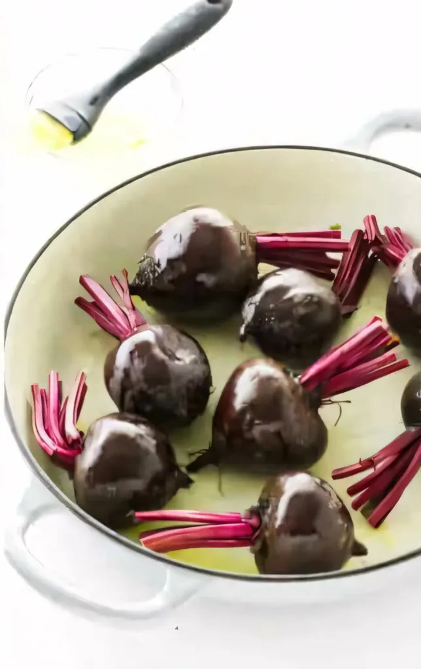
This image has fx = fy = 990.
<question>What is the distance between the camera and the beet @ x=270, y=527, in mm? A rough figure will do. Say it as you would aloud.</question>
<answer>six hundred two millimetres</answer>
<question>camera to the red stem stalk @ x=200, y=532 distance pls
Give it in mm. A rough figure will do. Say it as you would aloud.</question>
<answer>six hundred eleven millimetres</answer>
<question>Is the pink beet stem @ x=197, y=536 at less than 1100 millimetres from the camera? Reply YES or NO.</question>
<answer>YES</answer>
